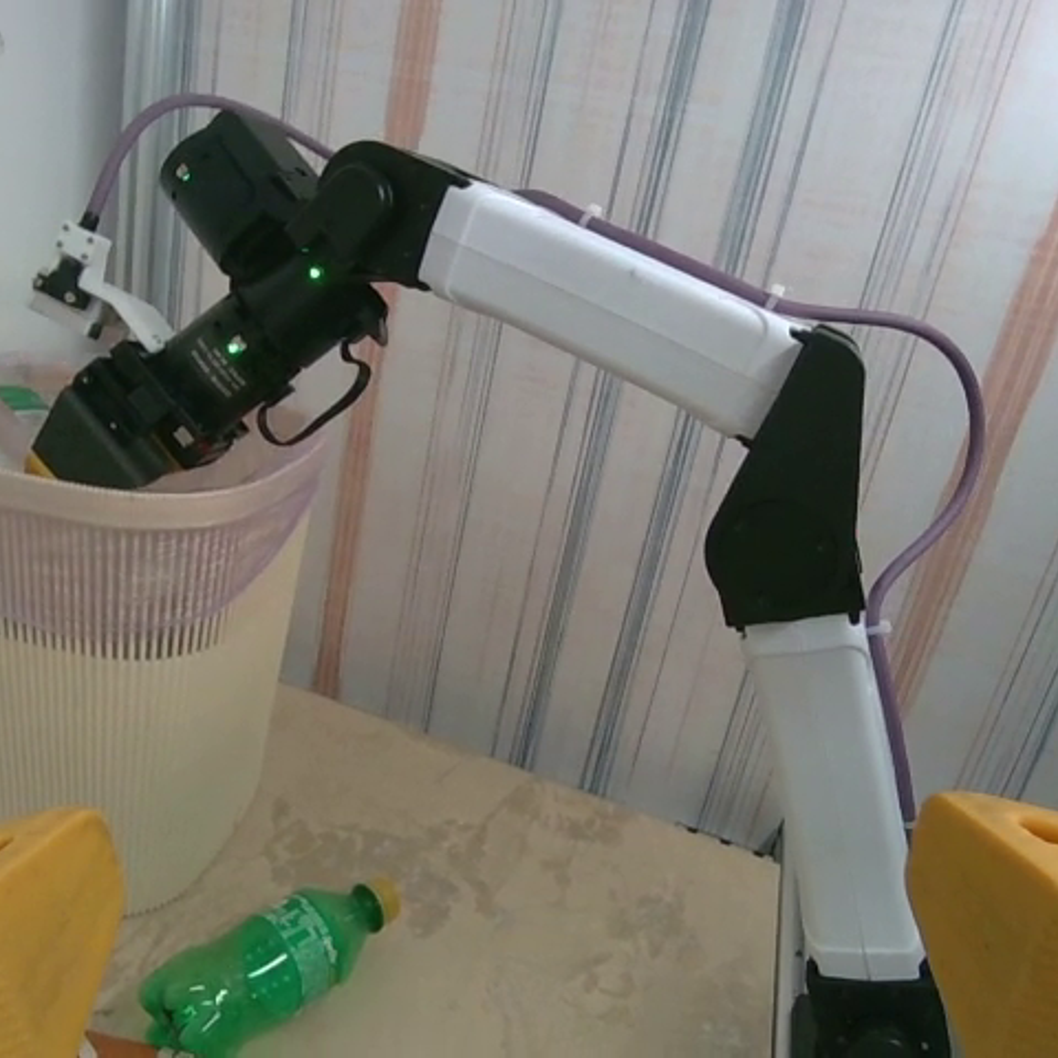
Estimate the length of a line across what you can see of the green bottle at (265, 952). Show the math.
Real size ≈ 5.8 cm
Edges: (244, 919), (301, 1009)
Apparent size = √((301 - 244)² + (1009 - 919)²) = 107 px
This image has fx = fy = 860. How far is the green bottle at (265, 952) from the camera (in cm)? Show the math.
Distance = focal length · real size / apparent size = 860 · 5.8 / 107 = 46.6 cm
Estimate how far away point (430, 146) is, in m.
0.738
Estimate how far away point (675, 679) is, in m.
0.788
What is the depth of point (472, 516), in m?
0.813
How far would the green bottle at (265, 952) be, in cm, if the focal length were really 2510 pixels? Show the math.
Distance = focal length · real size / apparent size = 2510 · 5.8 / 107 = 136.1 cm
